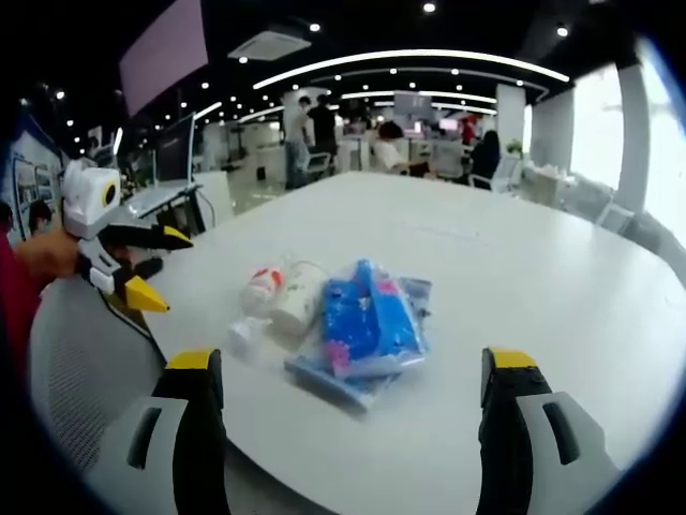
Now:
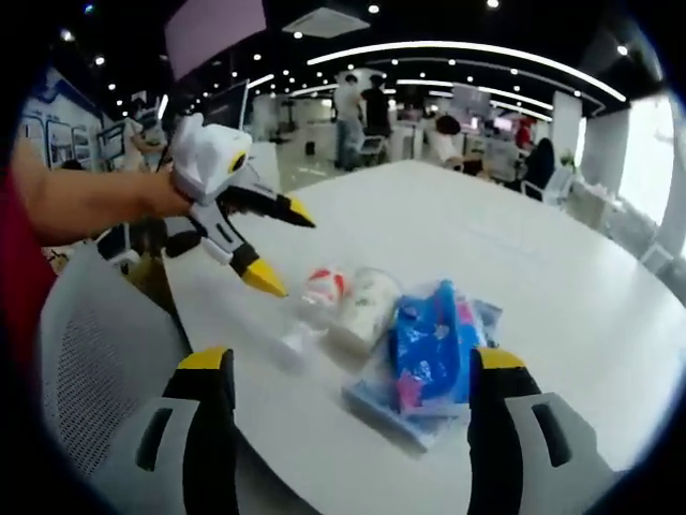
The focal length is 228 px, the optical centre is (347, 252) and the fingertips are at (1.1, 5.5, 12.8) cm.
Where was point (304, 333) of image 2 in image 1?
[252, 324]
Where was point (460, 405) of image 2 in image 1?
[384, 360]
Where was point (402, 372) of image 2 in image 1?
[331, 340]
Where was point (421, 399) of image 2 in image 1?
[350, 360]
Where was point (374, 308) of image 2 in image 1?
[303, 291]
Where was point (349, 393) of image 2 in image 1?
[290, 364]
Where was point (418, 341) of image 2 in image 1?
[344, 314]
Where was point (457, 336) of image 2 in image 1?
[374, 303]
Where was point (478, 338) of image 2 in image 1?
[403, 306]
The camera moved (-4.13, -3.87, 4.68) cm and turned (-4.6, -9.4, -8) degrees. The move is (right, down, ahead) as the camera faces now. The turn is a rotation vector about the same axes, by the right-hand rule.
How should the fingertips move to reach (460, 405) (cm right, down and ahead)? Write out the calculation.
In image 1: (384, 360)
Lens distortion: too large to triangulate
Depth ≈ 13.4 cm
Right of the camera ≈ 8.9 cm
Down from the camera ≈ 12.0 cm
Offset = (right, down, depth) - fingertips = (8.9, 12.0, 13.4) - (1.1, 5.5, 12.8) = (7.8, 6.5, 0.6) cm
Between the fingers? no
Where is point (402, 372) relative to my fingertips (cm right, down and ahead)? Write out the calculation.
In image 1: (331, 340)
Lens distortion: too large to triangulate
Depth ≈ 18.4 cm
Right of the camera ≈ 5.0 cm
Down from the camera ≈ 11.0 cm
Offset = (right, down, depth) - fingertips = (5.0, 11.0, 18.4) - (1.1, 5.5, 12.8) = (3.9, 5.5, 5.6) cm
Between the fingers? no
